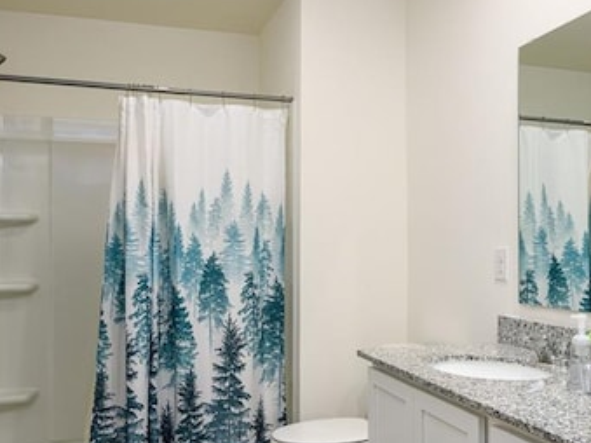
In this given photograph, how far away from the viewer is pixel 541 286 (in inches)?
85.3

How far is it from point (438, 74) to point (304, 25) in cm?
70

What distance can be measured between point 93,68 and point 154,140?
109cm

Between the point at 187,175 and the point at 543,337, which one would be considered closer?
the point at 543,337

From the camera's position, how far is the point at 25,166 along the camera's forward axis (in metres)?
3.69

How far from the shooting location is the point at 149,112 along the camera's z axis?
2995 millimetres

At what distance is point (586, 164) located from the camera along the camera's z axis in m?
2.03

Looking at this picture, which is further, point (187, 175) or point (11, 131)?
point (11, 131)

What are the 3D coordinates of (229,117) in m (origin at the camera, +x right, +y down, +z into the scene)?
(-0.31, -0.49, 3.09)

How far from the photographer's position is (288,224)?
3.28 meters

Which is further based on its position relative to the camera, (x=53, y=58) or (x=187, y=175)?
(x=53, y=58)

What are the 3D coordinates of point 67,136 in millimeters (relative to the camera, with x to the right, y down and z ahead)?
(-1285, -473, 3742)

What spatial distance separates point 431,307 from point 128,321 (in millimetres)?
1370

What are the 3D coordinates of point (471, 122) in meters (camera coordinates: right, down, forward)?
(0.73, -0.40, 2.62)

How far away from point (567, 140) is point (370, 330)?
142cm

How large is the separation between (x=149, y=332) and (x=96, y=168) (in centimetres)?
131

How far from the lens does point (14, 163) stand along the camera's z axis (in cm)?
368

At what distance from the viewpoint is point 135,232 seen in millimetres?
2909

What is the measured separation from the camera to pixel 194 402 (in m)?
2.95

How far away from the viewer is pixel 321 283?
309 centimetres

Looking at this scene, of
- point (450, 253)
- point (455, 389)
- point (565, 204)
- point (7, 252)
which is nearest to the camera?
point (455, 389)

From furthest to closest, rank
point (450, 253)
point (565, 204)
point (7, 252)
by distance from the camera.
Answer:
point (7, 252), point (450, 253), point (565, 204)

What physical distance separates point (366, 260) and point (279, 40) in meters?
1.30
